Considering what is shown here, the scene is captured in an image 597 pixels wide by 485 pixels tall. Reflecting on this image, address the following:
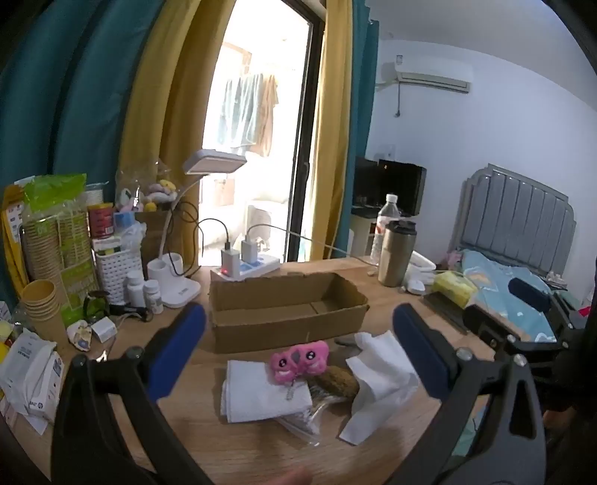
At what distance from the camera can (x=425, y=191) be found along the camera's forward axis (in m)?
1.940

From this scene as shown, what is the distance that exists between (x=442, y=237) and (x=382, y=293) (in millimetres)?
1890

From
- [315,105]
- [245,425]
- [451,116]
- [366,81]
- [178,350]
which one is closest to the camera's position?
[178,350]

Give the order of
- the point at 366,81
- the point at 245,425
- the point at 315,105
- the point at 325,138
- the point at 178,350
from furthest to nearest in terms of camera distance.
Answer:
the point at 366,81 → the point at 315,105 → the point at 325,138 → the point at 245,425 → the point at 178,350

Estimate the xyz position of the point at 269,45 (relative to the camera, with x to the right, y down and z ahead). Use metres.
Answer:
(-0.269, -1.955, 1.643)

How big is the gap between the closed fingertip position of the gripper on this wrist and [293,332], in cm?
22.9

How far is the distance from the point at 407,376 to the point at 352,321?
158mm

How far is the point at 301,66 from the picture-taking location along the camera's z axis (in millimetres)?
1202

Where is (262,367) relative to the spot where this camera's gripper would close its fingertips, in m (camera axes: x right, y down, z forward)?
(-0.045, 0.130, 0.135)

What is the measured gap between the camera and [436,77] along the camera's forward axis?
148.9cm

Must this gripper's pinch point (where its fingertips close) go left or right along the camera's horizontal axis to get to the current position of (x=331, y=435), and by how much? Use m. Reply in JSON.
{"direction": "right", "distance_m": 0.041}

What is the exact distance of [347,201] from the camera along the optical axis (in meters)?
1.306

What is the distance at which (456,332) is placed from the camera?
0.377 m

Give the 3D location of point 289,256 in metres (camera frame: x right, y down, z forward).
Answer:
(-0.049, 0.097, 1.564)

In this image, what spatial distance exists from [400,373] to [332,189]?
103.9cm

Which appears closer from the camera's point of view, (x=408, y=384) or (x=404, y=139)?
(x=408, y=384)

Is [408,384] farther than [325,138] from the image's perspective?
No

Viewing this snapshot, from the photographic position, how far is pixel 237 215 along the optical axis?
7.174 feet

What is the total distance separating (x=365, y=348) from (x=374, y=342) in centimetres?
1.5

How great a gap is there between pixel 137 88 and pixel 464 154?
243.6 centimetres

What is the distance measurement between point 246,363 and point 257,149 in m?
1.667

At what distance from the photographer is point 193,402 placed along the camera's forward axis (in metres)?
0.217

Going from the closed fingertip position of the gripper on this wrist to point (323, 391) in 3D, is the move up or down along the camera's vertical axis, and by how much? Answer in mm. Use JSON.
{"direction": "down", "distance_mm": 147}

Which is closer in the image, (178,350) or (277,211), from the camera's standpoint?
(178,350)

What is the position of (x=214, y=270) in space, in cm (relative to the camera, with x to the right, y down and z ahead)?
(-19.4, 6.8, 51.4)

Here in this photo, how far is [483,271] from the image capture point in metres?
1.195

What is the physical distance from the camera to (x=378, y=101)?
6.478ft
